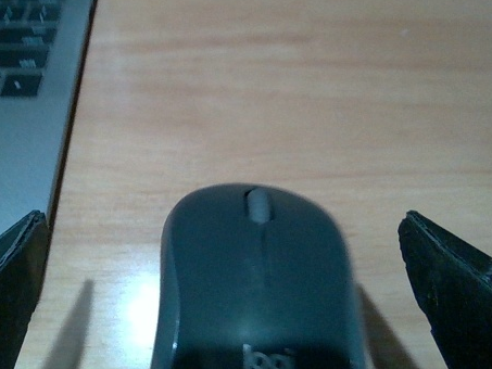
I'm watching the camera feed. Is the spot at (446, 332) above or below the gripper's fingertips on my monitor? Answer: below
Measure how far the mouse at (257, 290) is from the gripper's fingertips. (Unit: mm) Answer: roughly 19 millimeters
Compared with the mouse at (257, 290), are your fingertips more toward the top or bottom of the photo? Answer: top
